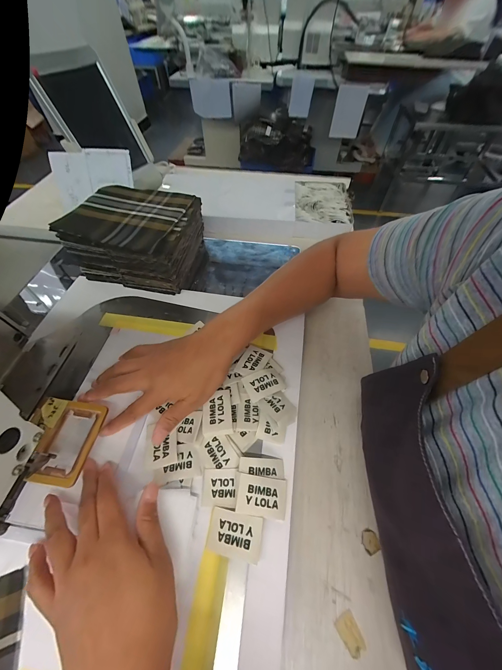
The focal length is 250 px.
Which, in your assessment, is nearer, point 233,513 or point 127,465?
point 233,513

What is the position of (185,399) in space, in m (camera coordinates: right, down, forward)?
(-0.072, 0.070, 0.269)

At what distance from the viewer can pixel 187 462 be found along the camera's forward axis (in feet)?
0.865

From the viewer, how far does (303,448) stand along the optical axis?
0.950 ft

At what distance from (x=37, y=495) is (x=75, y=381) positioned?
127mm

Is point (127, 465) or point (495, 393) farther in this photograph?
point (127, 465)

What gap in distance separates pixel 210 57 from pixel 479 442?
281.1cm

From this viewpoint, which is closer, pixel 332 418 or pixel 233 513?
pixel 233 513

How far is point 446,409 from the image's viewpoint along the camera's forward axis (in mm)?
198

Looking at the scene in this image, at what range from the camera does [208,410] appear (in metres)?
0.288

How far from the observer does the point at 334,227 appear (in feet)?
1.623

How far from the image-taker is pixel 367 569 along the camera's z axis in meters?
0.234

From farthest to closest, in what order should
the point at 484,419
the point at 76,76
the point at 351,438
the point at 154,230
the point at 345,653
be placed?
the point at 76,76 > the point at 154,230 > the point at 351,438 > the point at 345,653 > the point at 484,419

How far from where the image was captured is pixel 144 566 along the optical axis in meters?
0.187

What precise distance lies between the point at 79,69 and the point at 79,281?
1.522ft

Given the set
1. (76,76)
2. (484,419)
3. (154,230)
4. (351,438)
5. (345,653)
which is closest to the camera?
(484,419)

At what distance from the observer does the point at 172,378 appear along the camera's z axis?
0.267m

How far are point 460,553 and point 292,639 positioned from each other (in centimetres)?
17.8

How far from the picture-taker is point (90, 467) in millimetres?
261

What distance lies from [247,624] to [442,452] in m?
0.220

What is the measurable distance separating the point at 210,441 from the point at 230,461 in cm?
3.0

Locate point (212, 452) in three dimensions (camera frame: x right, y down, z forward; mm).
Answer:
(-42, 129, 269)

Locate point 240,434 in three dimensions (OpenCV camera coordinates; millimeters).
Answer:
(-12, 113, 278)
